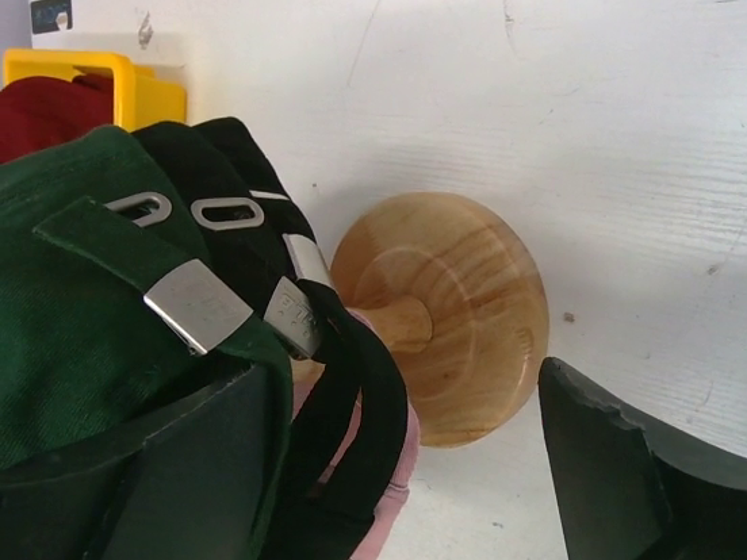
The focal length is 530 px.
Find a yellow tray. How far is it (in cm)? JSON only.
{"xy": [145, 98], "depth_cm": 42.5}
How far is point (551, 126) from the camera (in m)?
0.276
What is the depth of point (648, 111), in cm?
24.8
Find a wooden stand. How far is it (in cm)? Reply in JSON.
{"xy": [443, 279], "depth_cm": 29.9}
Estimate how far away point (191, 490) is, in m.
0.094
